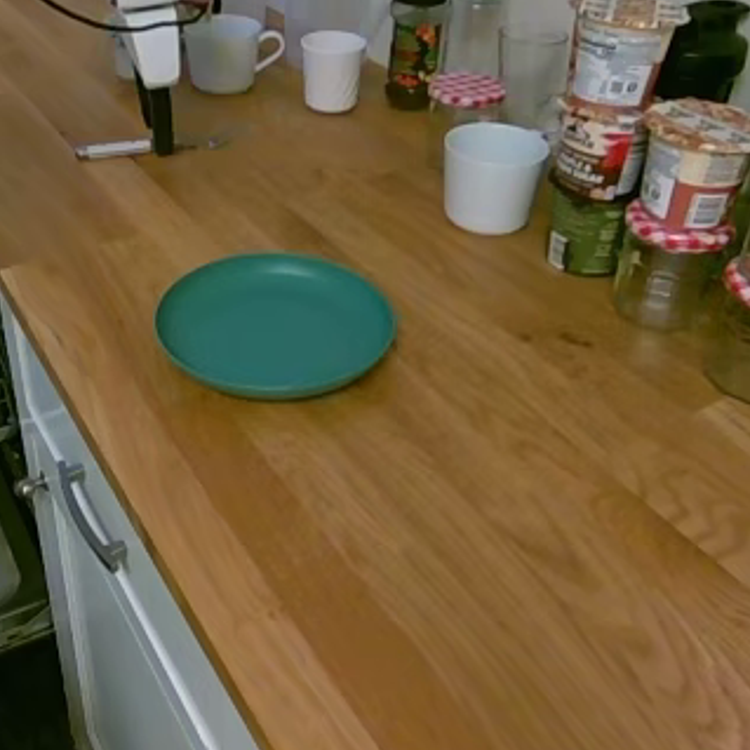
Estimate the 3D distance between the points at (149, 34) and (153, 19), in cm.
1.4
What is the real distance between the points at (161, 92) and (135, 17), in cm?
9.6
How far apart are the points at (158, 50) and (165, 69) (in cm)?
2.0
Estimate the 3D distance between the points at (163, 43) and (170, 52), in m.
0.012
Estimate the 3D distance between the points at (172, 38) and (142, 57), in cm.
3.6
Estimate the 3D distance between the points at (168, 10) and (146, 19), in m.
0.024
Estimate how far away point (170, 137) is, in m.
1.002
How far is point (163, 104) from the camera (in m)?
0.972
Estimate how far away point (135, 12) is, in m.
0.891
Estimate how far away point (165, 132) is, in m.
0.997
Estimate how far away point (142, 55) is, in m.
0.898
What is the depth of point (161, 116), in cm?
98.1
